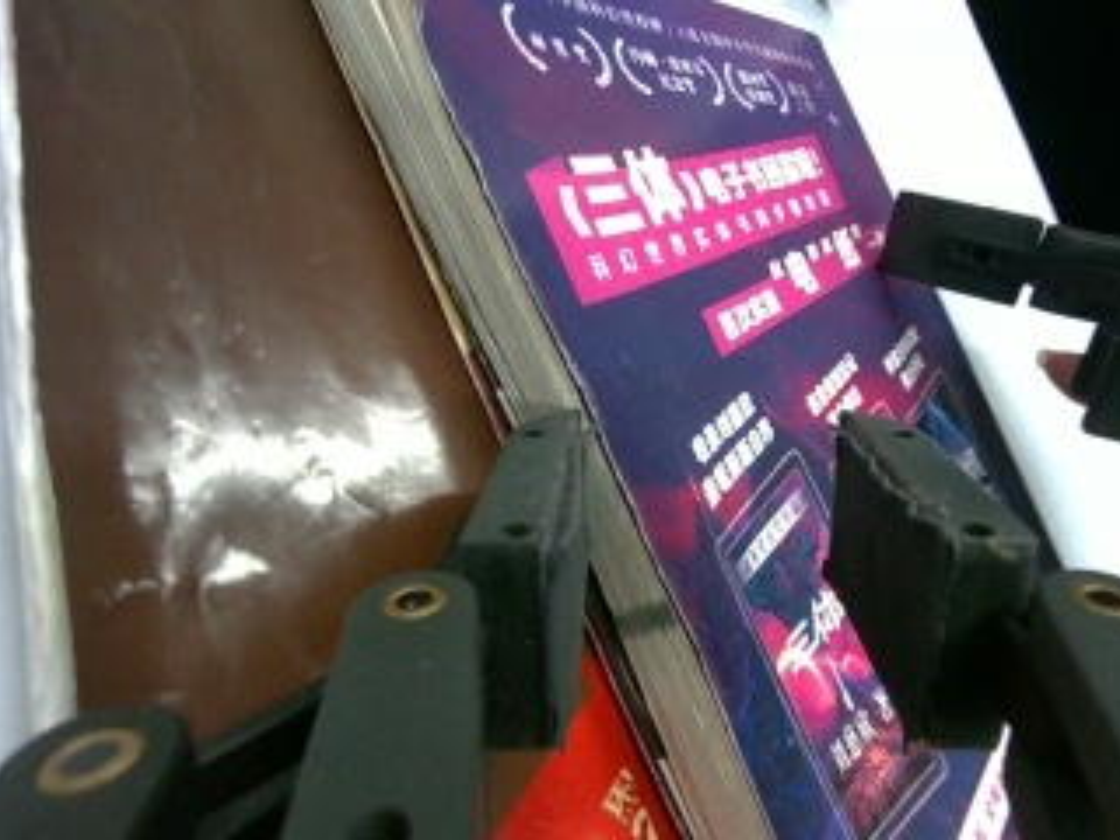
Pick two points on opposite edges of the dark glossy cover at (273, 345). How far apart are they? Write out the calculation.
Actual size ≈ 5.2 cm
Opposite edges: (41, 377), (443, 322)
Size in the image = √((443 − 41)² + (377 − 322)²) = 406 px
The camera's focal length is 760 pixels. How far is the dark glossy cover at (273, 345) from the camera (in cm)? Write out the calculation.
Depth = focal length × actual size ÷ size in the image = 760 × 5.2 ÷ 406 = 9.7 cm
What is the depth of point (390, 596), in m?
0.066
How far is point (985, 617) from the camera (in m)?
0.072
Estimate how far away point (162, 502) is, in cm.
8.5
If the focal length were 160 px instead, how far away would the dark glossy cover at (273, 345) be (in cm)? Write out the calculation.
Depth = focal length × actual size ÷ size in the image = 160 × 5.2 ÷ 406 = 2.0 cm
